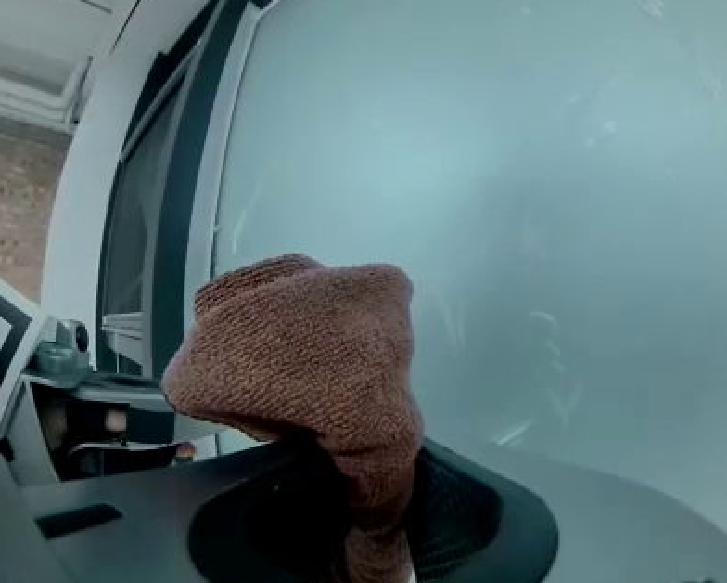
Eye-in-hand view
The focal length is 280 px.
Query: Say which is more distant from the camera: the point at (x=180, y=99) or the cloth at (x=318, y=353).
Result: the point at (x=180, y=99)
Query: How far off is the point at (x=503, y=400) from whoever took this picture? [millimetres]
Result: 225 millimeters
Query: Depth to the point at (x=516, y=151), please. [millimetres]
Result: 234 millimeters
